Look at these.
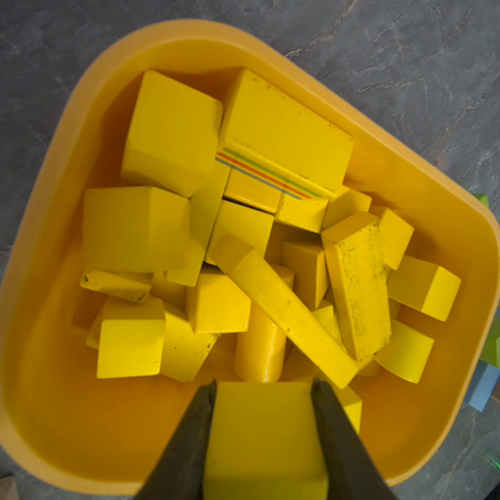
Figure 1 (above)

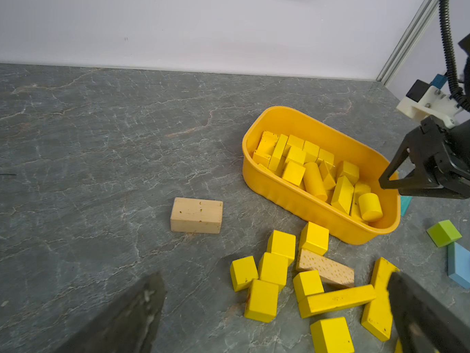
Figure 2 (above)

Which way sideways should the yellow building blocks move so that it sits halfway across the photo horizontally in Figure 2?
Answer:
left
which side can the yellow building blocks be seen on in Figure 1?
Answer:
left
